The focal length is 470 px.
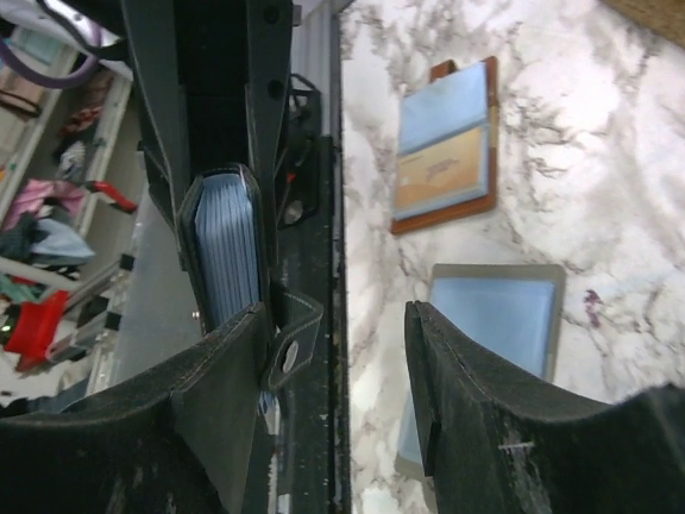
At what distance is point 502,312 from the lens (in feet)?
1.035

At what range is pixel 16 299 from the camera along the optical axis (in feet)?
6.519

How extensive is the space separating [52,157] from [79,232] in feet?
2.179

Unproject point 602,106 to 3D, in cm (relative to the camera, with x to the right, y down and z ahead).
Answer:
(18.7, -10.8, 32.6)

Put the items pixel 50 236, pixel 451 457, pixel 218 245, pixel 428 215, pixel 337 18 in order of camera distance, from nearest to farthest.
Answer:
pixel 451 457 < pixel 218 245 < pixel 428 215 < pixel 337 18 < pixel 50 236

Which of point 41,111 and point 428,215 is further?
point 41,111

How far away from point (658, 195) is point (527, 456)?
296 mm

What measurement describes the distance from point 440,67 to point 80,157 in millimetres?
2354

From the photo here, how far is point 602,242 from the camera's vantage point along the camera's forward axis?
0.294m

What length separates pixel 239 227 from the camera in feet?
0.551

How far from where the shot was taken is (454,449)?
0.085 metres

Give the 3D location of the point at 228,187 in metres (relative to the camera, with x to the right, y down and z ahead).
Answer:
(-0.044, -0.027, 0.182)

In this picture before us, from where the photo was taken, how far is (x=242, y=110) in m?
0.226

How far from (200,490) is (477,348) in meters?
0.063

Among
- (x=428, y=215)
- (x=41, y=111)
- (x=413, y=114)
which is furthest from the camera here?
(x=41, y=111)

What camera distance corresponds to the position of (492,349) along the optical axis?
0.311 m

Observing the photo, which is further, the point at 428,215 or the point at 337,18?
the point at 337,18

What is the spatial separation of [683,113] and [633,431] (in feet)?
1.098

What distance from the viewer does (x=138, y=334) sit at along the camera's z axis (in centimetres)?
75.8

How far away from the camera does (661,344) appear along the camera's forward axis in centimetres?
25.2

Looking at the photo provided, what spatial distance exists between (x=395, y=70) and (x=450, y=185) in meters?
0.203

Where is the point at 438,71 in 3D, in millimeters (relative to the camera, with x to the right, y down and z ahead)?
(92, -178, 442)

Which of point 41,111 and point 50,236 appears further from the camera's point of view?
point 41,111
